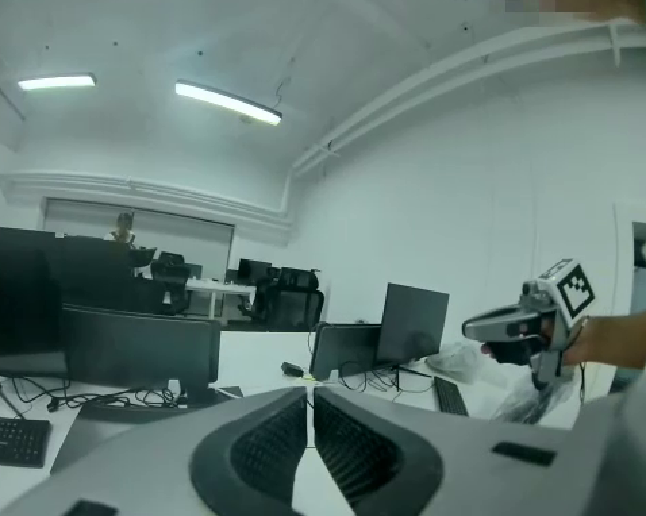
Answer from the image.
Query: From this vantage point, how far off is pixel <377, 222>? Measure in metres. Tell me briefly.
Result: Estimated at 2.1 m.
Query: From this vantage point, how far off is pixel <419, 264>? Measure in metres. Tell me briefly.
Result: Estimated at 1.6 m.
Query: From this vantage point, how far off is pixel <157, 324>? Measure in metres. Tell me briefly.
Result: Estimated at 0.5 m.
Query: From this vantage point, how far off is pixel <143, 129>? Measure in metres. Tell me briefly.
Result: Estimated at 2.4 m.
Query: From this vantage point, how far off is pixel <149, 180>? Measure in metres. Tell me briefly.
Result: Estimated at 2.2 m.
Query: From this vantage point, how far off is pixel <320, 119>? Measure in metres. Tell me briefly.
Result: Estimated at 2.7 m.
